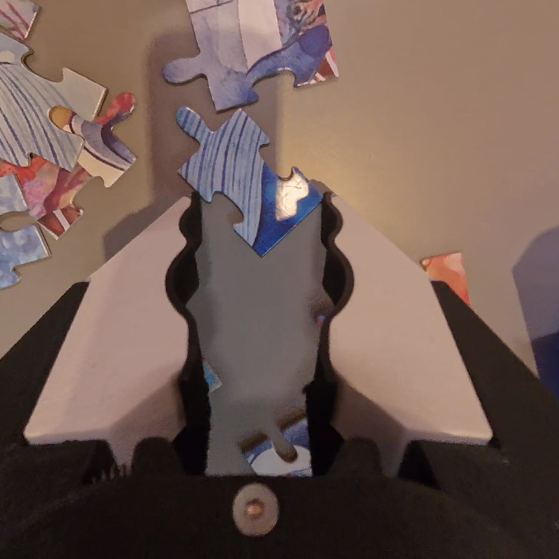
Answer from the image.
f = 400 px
Tell me how far it is between the spot at [449, 266] and the spot at [474, 87]. In millimeters, please. Reply in plain English. Answer: approx 68 millimeters
For this image, determine the depth of the spot at [379, 355]. In millimeters, please. Reply in plain English. Answer: Its depth is about 78 millimeters.
How far away does the spot at [299, 335] sit from the point where this was shot (millimeters)? Reply in plain English. Answer: Approximately 170 millimeters.
From where this photo was taken, how far away is the spot at [449, 266] (millimeters)? Reply in plain English. Answer: That's 162 millimeters.
